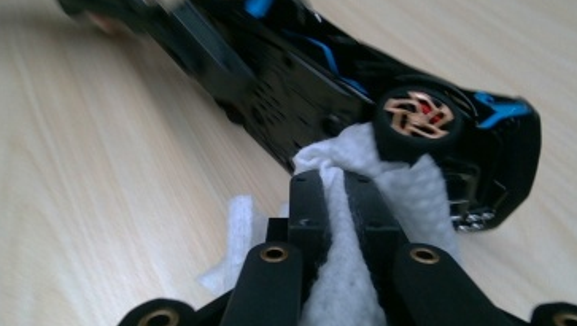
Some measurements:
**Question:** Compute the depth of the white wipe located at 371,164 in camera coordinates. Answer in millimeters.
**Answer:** Roughly 96 millimeters.

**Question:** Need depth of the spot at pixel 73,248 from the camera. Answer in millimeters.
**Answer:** The camera is 136 millimeters from the spot at pixel 73,248.

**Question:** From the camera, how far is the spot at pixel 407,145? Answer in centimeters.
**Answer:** About 8.5 centimeters from the camera.

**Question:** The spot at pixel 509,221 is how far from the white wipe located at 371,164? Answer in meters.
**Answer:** Somewhere around 0.087 meters.

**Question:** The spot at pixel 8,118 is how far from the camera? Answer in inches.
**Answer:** The spot at pixel 8,118 sits about 7.1 inches away.

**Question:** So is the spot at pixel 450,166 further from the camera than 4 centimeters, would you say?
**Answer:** Yep

